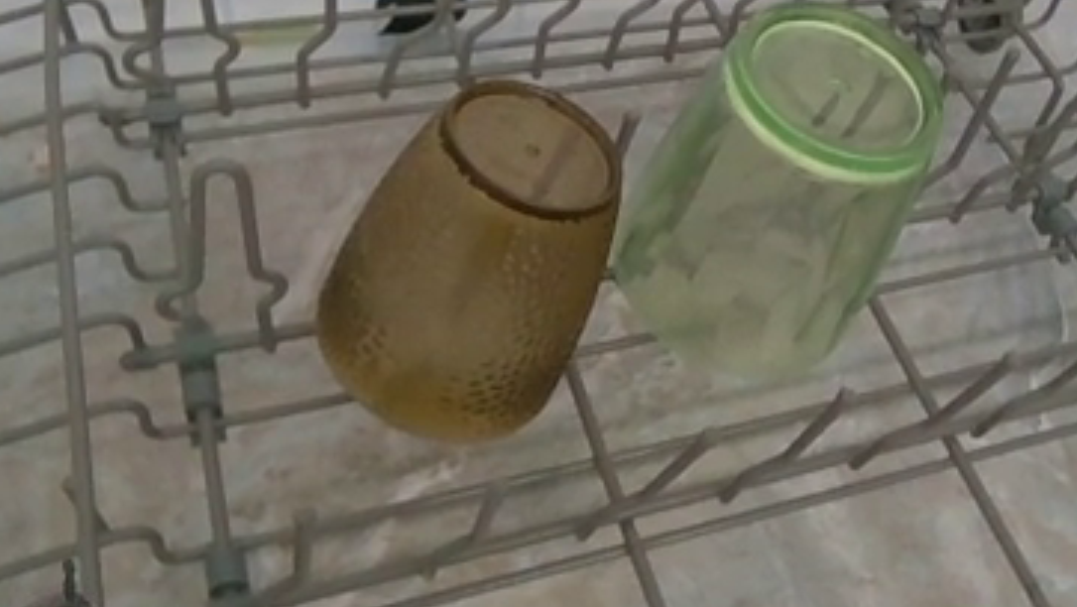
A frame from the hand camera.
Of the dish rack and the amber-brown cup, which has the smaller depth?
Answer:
the amber-brown cup
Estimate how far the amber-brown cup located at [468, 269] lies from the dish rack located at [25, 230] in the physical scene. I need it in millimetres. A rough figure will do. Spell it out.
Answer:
two hundred eighteen millimetres
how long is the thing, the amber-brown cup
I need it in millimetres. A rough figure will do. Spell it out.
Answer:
ninety-seven millimetres
